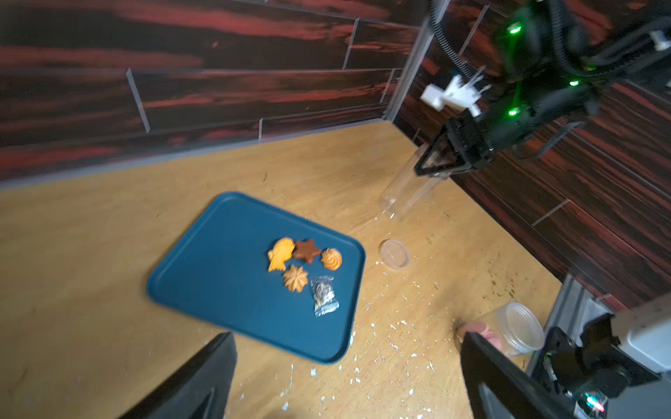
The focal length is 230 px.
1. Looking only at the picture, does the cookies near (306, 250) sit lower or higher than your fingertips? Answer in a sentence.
The cookies near (306, 250) is higher in the picture.
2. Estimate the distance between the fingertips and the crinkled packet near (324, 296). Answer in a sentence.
The gap between the jaw tips and the crinkled packet near (324, 296) is about 30.9 cm.
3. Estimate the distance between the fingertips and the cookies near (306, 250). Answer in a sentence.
The gap between the jaw tips and the cookies near (306, 250) is about 34.1 cm.
